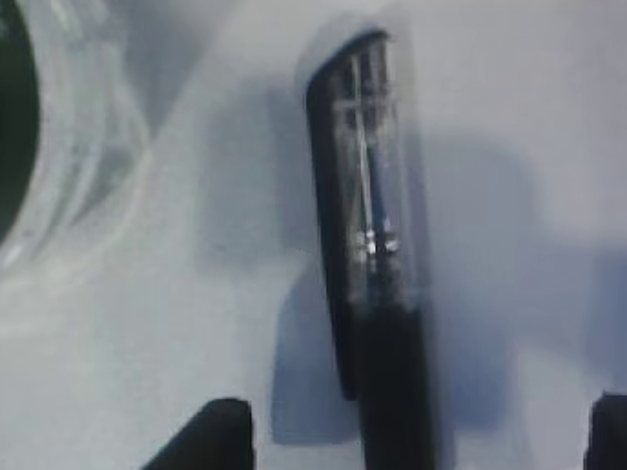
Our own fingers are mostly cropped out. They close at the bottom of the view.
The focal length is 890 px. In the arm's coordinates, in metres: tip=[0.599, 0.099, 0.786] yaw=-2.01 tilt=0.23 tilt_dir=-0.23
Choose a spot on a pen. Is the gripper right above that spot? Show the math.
Pen: at (374, 301)
Spot straight below the gripper: (419, 446)
Error right in the picture: about -0.007 m
Error up in the picture: about 0.021 m
Picture right, in the arm's axes = (cos(yaw), sin(yaw)) = (cos(-2.01), sin(-2.01)) = (-0.425, -0.905)
Picture up, in the arm's axes = (-sin(yaw), cos(yaw)) = (0.905, -0.425)
Move = error right * picture right + error up * picture up = -0.007 * (-0.425, -0.905) + 0.021 * (0.905, -0.425) = (0.022, -0.003) m
New position = tip + move = (0.599, 0.099) + (0.022, -0.003) = (0.621, 0.096) m
Distance to move = sqrt(0.022^2 + (-0.003)^2) = 0.022 m
Lined up (within 0.02 m)? 0.022 >= 0.02, so no
